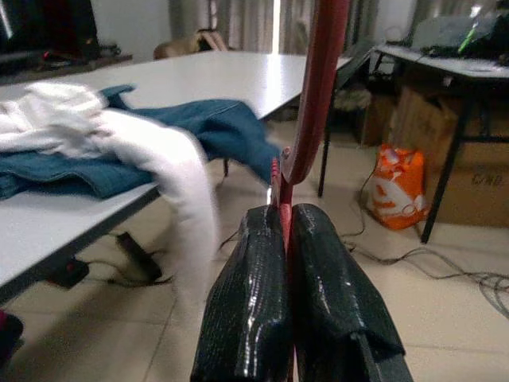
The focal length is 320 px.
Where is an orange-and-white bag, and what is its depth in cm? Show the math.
Pixel: (396, 203)
Endpoints: (393, 229), (405, 150)
Size in the image = sqrt((405 - 393)^2 + (229 - 150)^2) = 80 px
True size ≈ 33.8 cm
Distance = focal length * true size / size in the image = 320 * 33.8 / 80 = 135.2 cm
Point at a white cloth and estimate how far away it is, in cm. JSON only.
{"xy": [64, 118], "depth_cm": 34.2}
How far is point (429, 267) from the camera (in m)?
1.185
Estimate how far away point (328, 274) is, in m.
0.064
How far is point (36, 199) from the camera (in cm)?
33.2
